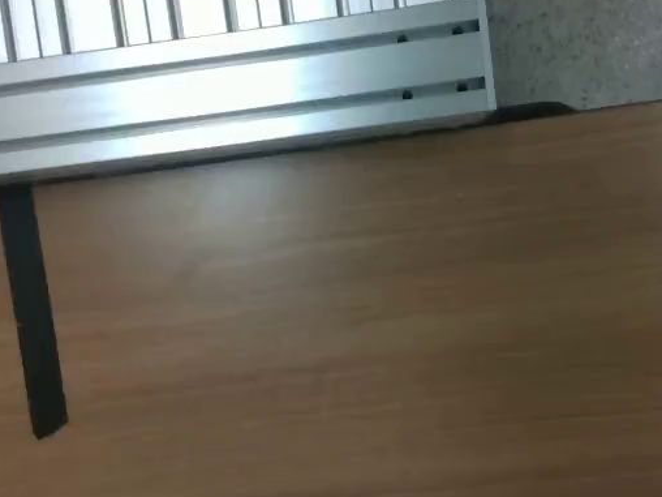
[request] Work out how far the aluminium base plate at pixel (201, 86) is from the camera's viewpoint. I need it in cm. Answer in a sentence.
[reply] The range from the camera to the aluminium base plate at pixel (201, 86) is 46.1 cm.
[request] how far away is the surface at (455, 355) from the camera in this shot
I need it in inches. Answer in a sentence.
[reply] From where the picture was taken, the surface at (455, 355) is about 19.4 in away.
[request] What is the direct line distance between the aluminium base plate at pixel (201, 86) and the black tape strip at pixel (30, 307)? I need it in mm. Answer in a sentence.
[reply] The aluminium base plate at pixel (201, 86) and the black tape strip at pixel (30, 307) are 179 mm apart.
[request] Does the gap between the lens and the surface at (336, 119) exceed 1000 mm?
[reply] no
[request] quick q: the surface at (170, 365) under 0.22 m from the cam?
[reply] no
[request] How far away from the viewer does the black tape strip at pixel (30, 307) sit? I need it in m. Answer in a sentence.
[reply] The distance from the camera to the black tape strip at pixel (30, 307) is 0.505 m.
